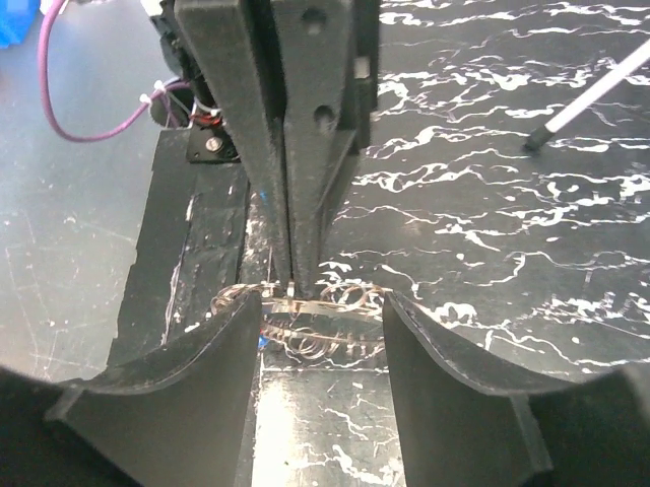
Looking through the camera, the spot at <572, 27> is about 52.6 centimeters away.
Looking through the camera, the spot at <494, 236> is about 40.9 centimeters away.
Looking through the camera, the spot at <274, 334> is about 38.7 centimeters away.
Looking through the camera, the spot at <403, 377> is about 12.1 centimeters away.
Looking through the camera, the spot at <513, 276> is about 38.9 centimeters away.
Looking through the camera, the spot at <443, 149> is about 46.1 centimeters away.
